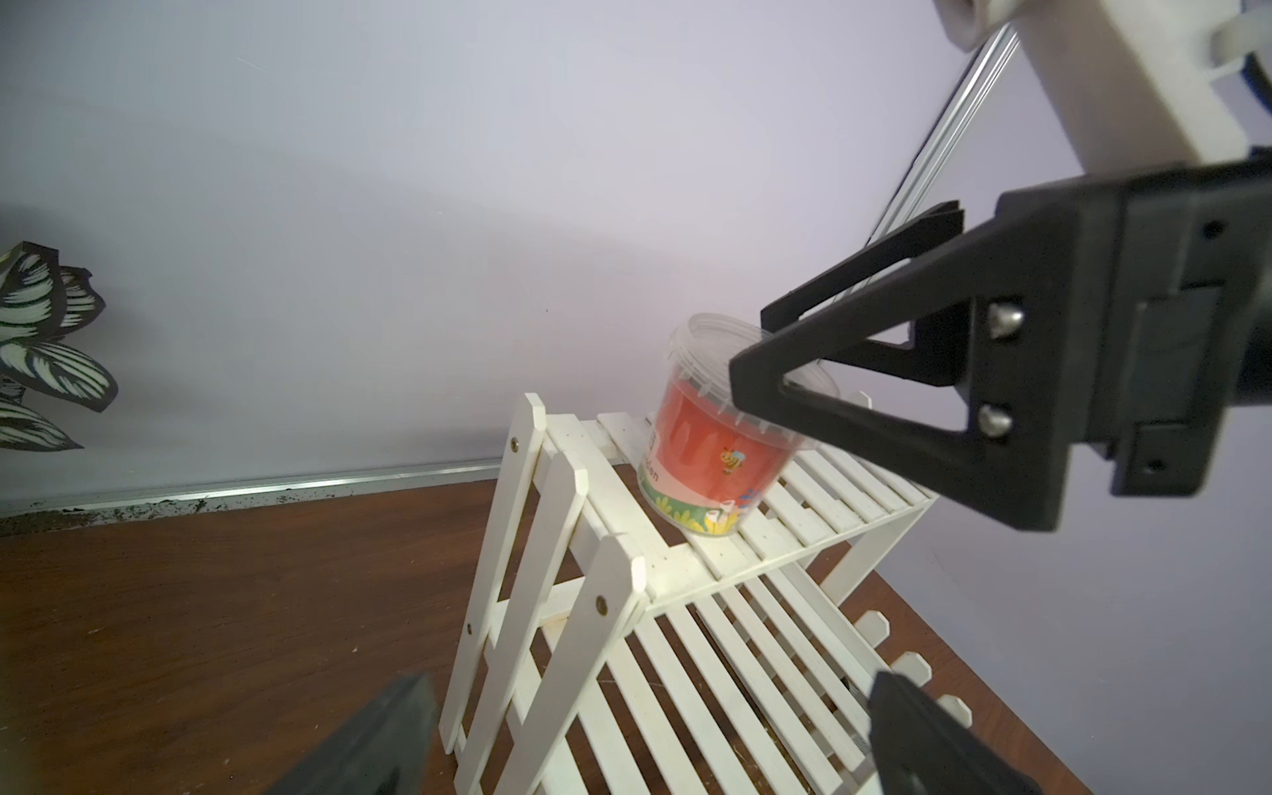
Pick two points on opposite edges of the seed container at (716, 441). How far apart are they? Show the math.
Physical size ≈ 5.4 cm
Edges: (656, 412), (805, 449)
Size in the image = sqrt((805 - 656)^2 + (449 - 412)^2) = 154 px
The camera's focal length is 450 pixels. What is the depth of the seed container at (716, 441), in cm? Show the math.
Depth = focal length * physical size / size in the image = 450 * 5.4 / 154 = 15.8 cm
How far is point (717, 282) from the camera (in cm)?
62.6
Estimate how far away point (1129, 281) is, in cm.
7.9
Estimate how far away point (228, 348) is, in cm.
39.5
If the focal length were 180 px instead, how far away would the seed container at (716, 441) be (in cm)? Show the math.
Depth = focal length * physical size / size in the image = 180 * 5.4 / 154 = 6.3 cm
